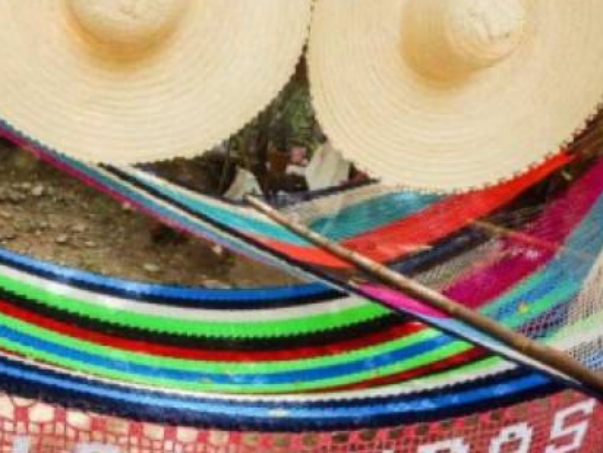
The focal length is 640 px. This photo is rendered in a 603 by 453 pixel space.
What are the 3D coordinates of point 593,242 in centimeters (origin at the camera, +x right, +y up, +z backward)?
(105, -4, -264)

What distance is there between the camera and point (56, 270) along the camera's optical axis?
6.84ft

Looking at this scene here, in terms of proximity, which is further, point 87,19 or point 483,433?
point 483,433

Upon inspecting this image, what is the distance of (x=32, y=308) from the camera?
6.65 feet

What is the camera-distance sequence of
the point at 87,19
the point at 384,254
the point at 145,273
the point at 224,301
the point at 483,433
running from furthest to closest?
1. the point at 145,273
2. the point at 384,254
3. the point at 224,301
4. the point at 483,433
5. the point at 87,19

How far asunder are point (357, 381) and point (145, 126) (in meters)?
1.23

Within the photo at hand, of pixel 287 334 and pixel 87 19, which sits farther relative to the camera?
pixel 287 334

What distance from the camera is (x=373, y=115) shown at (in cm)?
151

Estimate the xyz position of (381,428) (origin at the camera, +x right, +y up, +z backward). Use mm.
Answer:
(184, -496, -1736)

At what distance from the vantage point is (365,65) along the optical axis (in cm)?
147

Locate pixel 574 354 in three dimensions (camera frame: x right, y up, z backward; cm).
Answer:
(86, -40, -234)

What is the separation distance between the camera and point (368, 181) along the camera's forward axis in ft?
10.7

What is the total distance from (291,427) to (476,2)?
1039 mm

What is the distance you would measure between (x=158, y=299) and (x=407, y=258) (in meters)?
1.04

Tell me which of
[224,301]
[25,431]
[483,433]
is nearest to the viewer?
[25,431]

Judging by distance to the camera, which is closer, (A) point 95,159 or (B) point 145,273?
(A) point 95,159

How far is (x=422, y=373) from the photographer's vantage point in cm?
228

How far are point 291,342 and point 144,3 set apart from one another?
148 cm

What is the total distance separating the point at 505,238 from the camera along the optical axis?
2830 millimetres

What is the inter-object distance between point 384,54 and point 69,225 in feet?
13.6

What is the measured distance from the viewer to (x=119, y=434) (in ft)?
5.05

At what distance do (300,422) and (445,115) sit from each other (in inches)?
31.8

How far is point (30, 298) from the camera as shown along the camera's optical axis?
6.64ft
